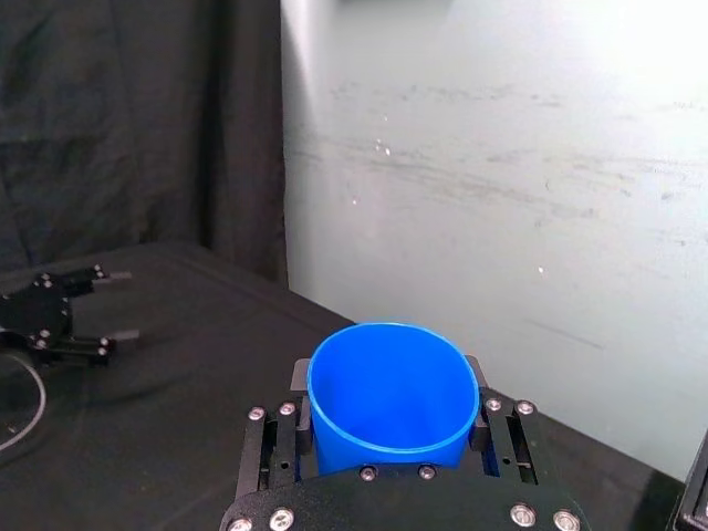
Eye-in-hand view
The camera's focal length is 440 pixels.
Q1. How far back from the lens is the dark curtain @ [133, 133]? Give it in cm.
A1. Roughly 75.2 cm

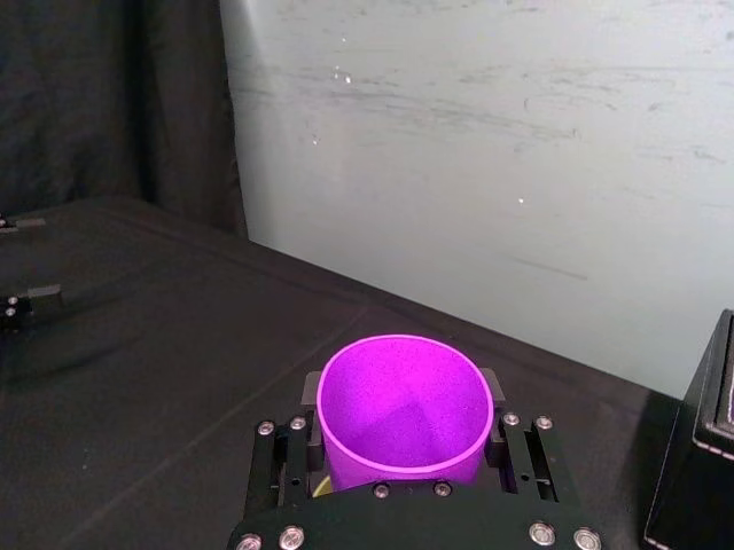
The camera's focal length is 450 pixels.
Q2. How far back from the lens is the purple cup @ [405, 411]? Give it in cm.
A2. Roughly 19.3 cm

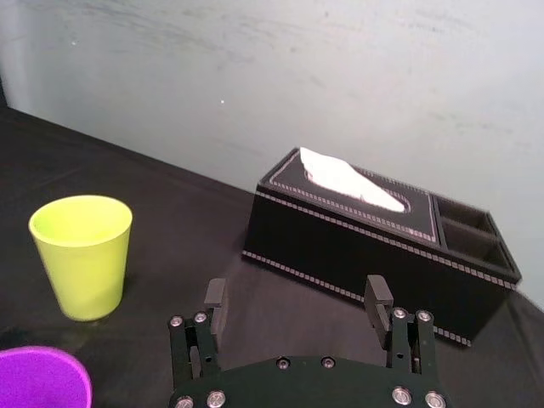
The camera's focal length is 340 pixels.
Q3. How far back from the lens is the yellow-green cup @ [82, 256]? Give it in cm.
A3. Roughly 21.8 cm

